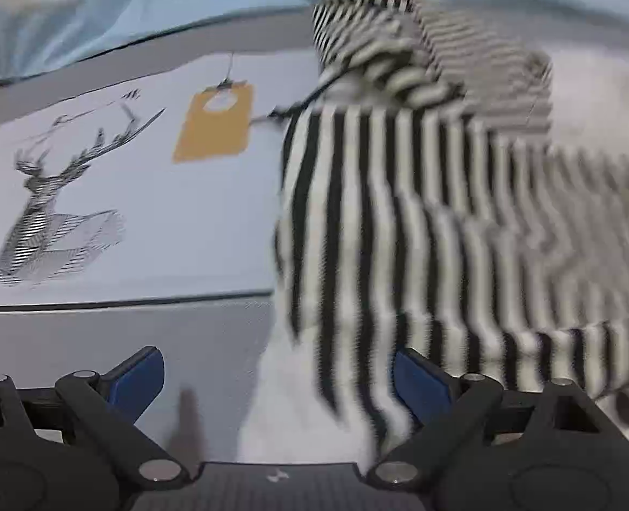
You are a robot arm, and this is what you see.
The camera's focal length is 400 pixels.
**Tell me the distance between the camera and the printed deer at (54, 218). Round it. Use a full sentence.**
The distance from the camera to the printed deer at (54, 218) is 11 inches.

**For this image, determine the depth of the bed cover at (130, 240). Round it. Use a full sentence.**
Measured from the camera, the bed cover at (130, 240) is 10 inches away.

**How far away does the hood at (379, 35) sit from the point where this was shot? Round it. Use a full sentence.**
The range from the camera to the hood at (379, 35) is 10 inches.

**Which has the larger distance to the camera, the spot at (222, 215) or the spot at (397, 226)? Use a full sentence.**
In this photo, of the spot at (222, 215) and the spot at (397, 226), the more distant one is the spot at (222, 215).

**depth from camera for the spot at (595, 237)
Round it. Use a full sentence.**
The range from the camera to the spot at (595, 237) is 7 inches.

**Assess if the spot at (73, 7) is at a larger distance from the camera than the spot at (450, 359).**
yep

